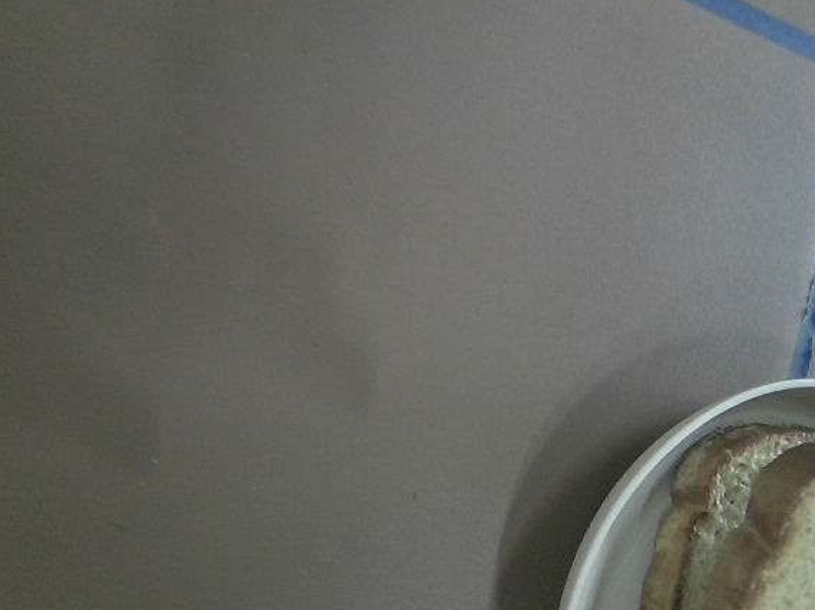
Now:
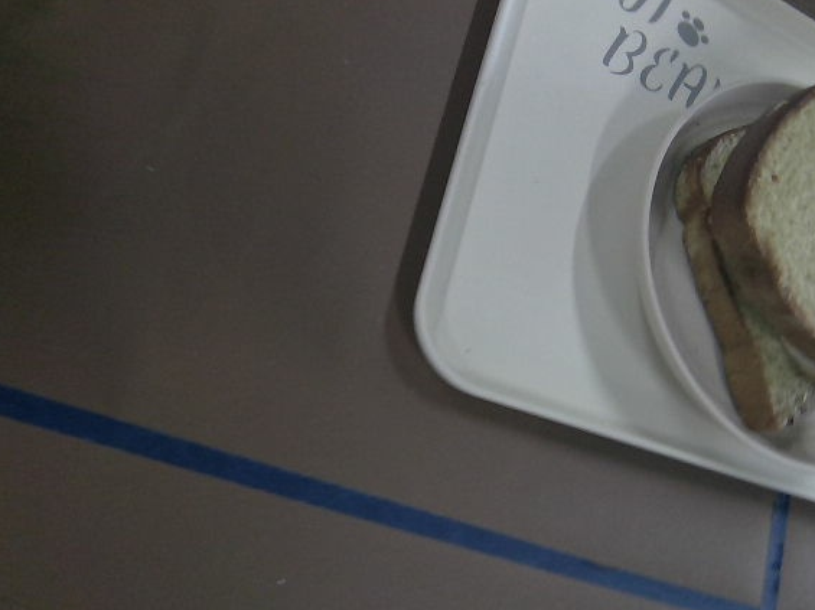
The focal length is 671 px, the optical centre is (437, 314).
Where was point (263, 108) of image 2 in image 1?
out of view
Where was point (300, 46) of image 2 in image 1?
out of view
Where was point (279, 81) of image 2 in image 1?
out of view
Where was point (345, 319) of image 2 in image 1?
out of view
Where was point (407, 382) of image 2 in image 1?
out of view
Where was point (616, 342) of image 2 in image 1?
out of view
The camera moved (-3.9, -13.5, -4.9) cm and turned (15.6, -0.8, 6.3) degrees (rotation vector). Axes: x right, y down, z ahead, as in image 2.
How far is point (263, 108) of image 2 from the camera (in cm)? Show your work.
Same point in image 1: out of view, so can't triangulate
Depth by eye ≈ 27.7 cm
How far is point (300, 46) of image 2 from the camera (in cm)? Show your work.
Same point in image 1: out of view, so can't triangulate
Depth by eye ≈ 28.4 cm
